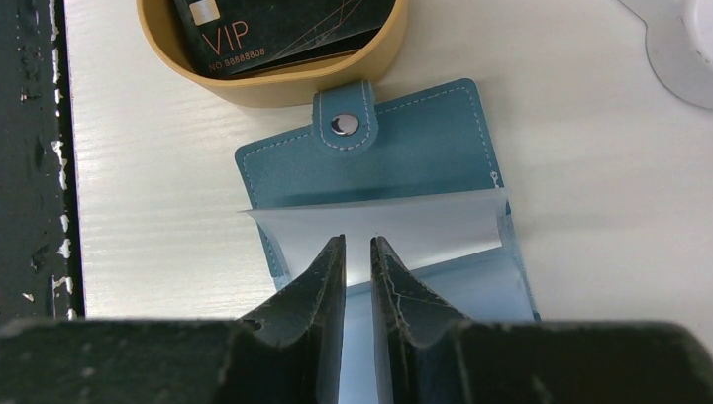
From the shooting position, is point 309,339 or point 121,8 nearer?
point 309,339

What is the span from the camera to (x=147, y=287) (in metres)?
0.200

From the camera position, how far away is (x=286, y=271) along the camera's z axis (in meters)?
0.183

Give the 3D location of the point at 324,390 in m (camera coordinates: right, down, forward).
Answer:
(-0.006, 0.034, 0.078)

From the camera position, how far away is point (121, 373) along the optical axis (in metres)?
0.031

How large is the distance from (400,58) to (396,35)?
0.091 feet

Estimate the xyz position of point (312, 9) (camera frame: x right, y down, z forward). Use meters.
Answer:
(-0.018, -0.077, 0.170)

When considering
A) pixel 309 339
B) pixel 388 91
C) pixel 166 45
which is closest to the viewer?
pixel 309 339

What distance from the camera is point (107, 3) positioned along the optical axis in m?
0.208

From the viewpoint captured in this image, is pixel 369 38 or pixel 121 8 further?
pixel 121 8

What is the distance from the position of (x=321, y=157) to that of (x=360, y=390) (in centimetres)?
9.8

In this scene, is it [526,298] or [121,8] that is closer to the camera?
[526,298]

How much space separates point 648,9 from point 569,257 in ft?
0.350

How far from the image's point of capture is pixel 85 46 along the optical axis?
8.21 inches

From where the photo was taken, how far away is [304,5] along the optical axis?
17.0 centimetres

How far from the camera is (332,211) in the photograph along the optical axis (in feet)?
0.560

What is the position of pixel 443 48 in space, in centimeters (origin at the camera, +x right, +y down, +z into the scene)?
(3.8, -6.8, 18.8)

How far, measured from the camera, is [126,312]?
20.0cm

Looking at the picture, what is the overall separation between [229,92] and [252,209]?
0.159 ft

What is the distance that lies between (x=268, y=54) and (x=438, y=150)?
80mm

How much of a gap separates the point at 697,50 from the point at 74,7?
0.274 meters

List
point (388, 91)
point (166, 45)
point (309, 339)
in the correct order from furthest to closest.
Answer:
1. point (388, 91)
2. point (166, 45)
3. point (309, 339)

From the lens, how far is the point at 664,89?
0.577 ft
